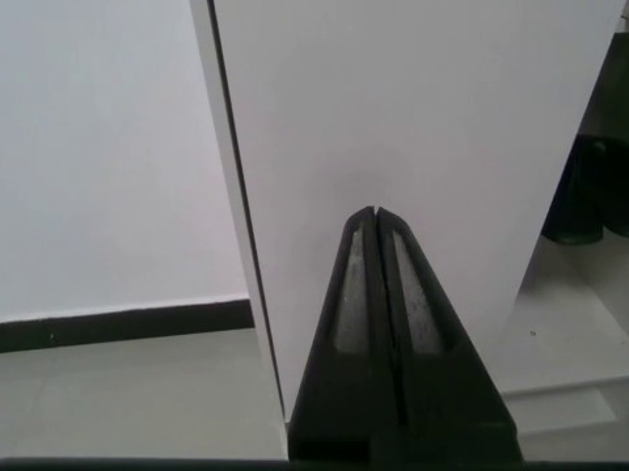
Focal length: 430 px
Input: Answer this for the image: point (478, 323) closer to the camera than point (80, 198)? Reply YES or NO.
Output: YES
Input: Give me the depth of point (68, 238).
Output: 605 mm
Input: Which is the far one, point (457, 241) or point (484, 147)?
Output: Point (457, 241)
Input: Estimate the distance between the camera and point (543, 334).
Output: 542 mm
Input: Distance from camera to point (247, 250): does it exceed 700 mm? Reply YES or NO.
Output: NO
Input: Calculate the distance from point (484, 147) to point (478, 323).
Output: 185 mm
Input: Estimate the distance that separates point (247, 250) and point (80, 198).
Output: 376 mm
Input: Compute the norm of the vector from point (457, 241) to point (68, 238).
Output: 526 mm
